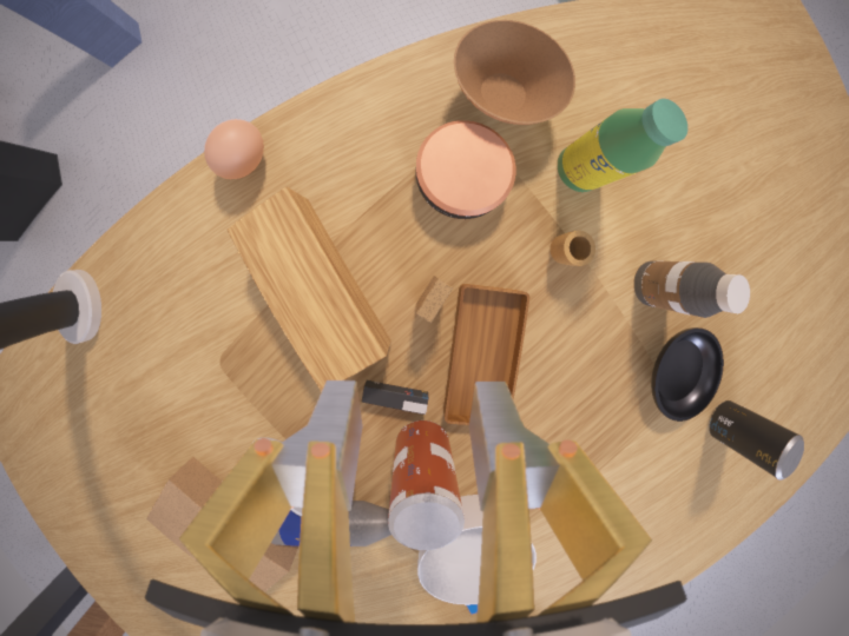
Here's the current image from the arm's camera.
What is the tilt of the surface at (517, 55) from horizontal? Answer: 56 deg
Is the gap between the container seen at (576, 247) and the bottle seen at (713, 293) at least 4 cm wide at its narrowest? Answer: Yes
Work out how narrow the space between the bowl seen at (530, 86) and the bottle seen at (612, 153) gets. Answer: 3 cm
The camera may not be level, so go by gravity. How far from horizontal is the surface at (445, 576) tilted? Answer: 83 deg
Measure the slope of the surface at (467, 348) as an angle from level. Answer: 0 deg
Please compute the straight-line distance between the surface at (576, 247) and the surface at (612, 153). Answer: 11 cm
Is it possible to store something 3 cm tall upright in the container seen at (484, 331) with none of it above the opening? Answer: No
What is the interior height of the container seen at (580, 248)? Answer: 3 cm
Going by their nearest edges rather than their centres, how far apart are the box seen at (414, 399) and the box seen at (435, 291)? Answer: 7 cm
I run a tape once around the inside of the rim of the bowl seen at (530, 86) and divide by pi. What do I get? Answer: 10 cm
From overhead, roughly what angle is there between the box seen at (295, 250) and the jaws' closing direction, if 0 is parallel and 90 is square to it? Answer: 59 deg
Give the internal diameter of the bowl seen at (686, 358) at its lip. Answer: 10 cm
